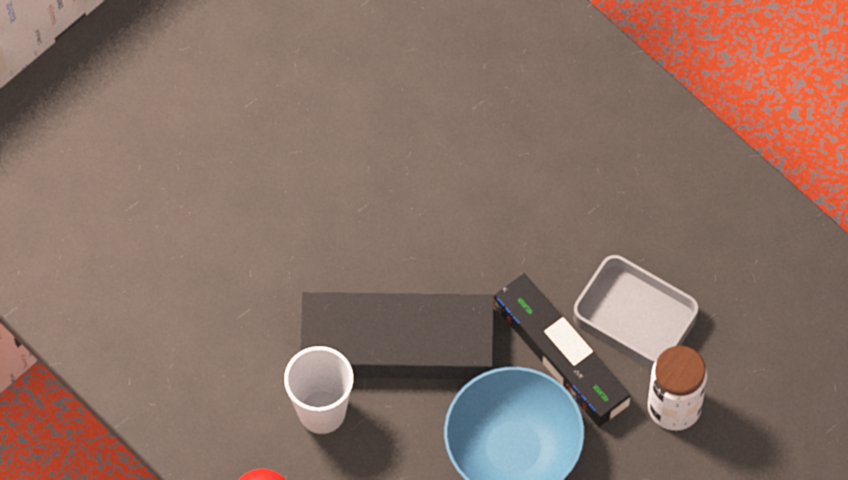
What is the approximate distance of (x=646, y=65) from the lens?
175.16 inches

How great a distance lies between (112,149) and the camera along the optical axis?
14.473 ft

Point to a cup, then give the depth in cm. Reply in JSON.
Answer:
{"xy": [319, 388], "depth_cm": 427.6}

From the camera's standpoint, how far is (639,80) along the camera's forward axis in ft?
14.571

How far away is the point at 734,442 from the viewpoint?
4.257 metres

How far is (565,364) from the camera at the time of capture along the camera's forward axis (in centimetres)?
425.7

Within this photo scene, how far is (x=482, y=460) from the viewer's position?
4.246 m

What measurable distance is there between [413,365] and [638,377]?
26.6 cm

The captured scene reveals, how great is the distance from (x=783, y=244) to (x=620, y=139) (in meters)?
0.236

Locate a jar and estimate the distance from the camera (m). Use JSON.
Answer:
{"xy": [677, 388], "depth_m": 4.151}

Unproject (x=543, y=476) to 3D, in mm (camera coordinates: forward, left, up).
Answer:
(4231, -138, -273)

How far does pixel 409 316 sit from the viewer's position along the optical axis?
427.6cm

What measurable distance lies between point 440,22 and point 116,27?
39.6 centimetres

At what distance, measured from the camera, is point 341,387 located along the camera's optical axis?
4.245m

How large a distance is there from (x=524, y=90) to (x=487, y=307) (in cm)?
30.8

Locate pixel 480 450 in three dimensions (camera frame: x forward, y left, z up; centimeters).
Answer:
(425.1, -6.6, -24.4)
